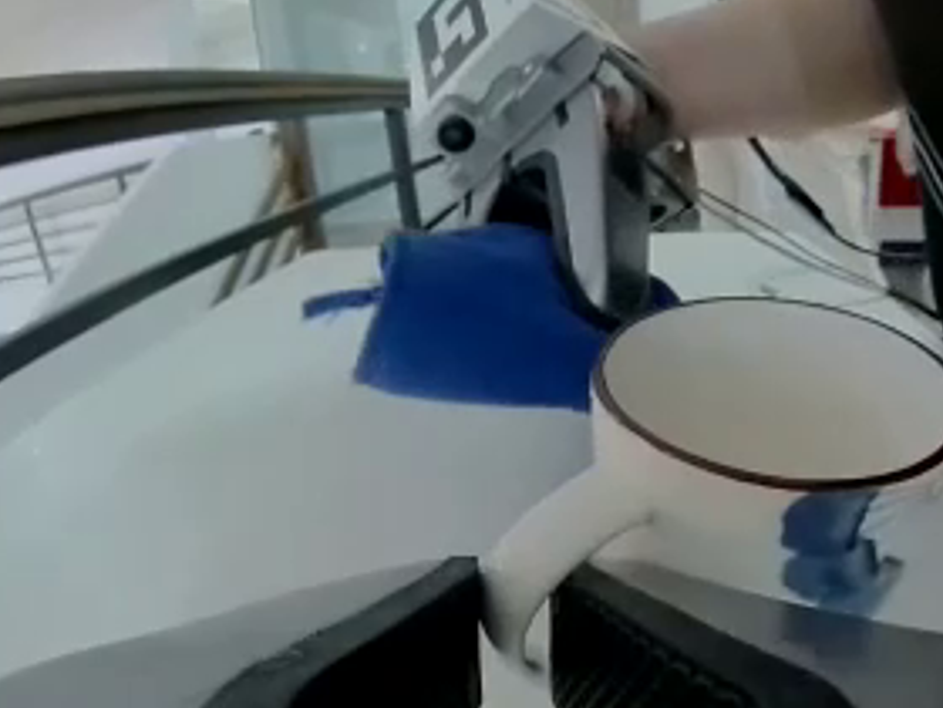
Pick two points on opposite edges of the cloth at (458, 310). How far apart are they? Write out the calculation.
Actual size ≈ 4.9 cm
Opposite edges: (451, 398), (465, 230)
Size in pixels = sqrt((465 - 451)^2 + (398 - 230)^2) = 169 px
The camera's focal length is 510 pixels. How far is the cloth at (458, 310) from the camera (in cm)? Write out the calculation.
Distance = focal length * actual size / size in pixels = 510 * 4.9 / 169 = 14.8 cm
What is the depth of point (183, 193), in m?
2.250
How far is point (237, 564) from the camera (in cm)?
18.4
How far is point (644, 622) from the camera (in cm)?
7.5
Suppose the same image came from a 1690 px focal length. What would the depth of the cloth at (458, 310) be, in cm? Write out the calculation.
Distance = focal length * actual size / size in pixels = 1690 * 4.9 / 169 = 49.0 cm
